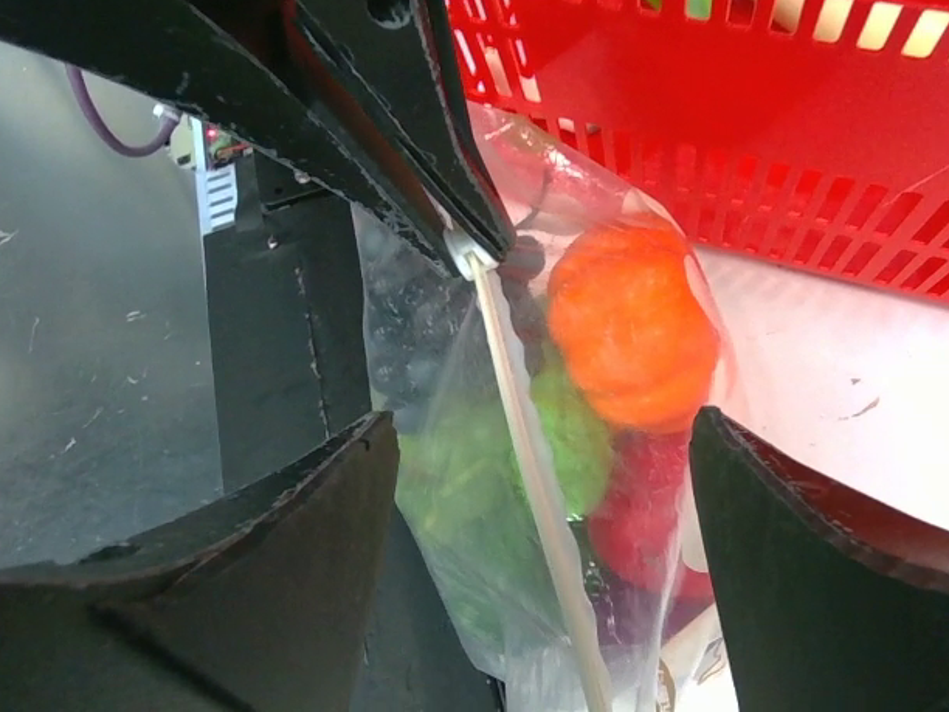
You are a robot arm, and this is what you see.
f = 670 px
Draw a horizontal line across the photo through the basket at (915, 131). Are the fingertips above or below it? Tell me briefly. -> In the photo, the fingertips are below the basket at (915, 131).
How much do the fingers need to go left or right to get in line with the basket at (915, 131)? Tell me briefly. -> Close to 5.9 inches to the right.
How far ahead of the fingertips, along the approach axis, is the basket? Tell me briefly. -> 5.7 inches in the pointing direction.
